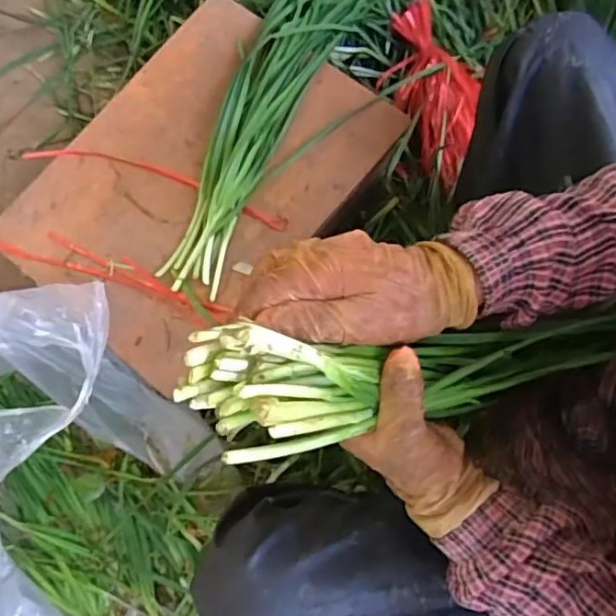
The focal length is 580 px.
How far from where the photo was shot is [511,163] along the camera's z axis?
612 mm

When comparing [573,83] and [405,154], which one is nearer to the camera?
[573,83]

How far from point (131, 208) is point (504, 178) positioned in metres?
0.433

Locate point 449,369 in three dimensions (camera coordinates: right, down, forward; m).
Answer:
(0.096, 0.042, 0.401)

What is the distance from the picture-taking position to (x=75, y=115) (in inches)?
41.75

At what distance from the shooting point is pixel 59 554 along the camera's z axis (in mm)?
817

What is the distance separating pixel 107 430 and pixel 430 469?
0.515m

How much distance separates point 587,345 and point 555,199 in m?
0.106

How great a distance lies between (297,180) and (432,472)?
442 millimetres

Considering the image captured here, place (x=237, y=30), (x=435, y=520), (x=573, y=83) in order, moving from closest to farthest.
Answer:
(x=435, y=520)
(x=573, y=83)
(x=237, y=30)

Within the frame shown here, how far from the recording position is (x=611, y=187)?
388 mm

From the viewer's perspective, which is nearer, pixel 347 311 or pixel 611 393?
pixel 347 311

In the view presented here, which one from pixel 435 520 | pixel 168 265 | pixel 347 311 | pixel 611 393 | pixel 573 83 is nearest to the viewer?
pixel 347 311

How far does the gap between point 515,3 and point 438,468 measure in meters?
0.832

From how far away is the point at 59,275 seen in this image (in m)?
0.696

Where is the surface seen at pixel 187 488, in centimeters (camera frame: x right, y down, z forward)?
(-15.9, 23.8, 75.5)

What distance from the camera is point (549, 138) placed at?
0.578 metres

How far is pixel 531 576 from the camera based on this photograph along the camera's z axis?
0.365 meters

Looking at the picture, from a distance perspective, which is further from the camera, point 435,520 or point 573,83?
point 573,83

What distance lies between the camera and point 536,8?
946 millimetres

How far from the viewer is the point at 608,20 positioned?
885 millimetres

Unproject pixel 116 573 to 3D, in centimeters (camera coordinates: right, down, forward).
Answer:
(-27.9, 38.7, 82.8)

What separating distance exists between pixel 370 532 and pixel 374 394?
0.488 feet
